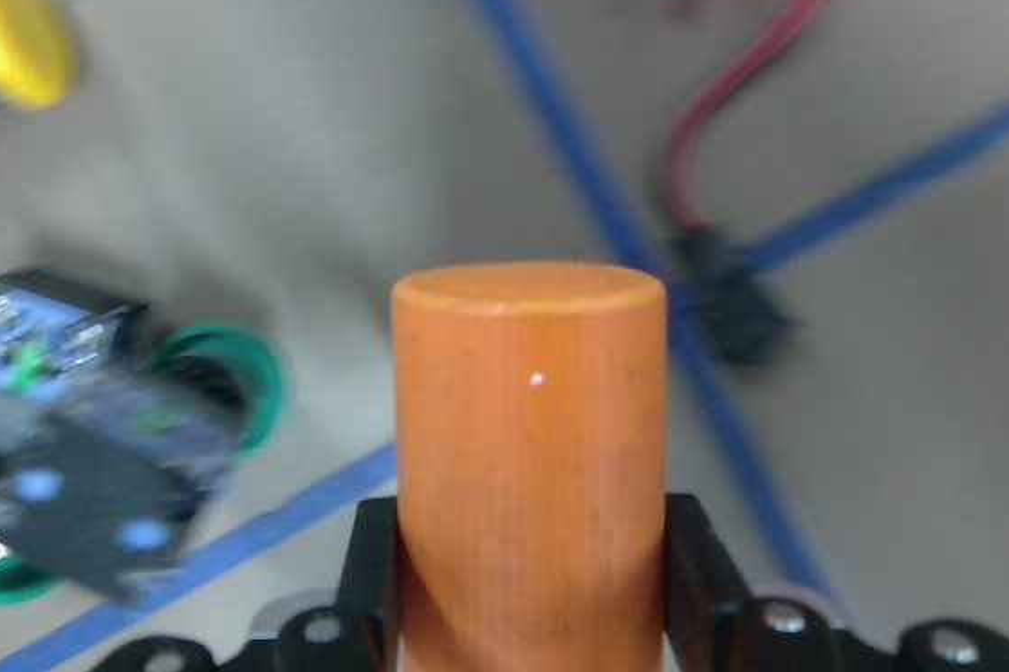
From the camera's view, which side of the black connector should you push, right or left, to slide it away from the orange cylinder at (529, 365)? left
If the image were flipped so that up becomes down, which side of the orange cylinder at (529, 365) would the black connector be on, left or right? right
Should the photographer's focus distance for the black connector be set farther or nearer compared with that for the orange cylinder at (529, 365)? farther
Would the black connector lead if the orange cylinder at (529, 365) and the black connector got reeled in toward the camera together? no
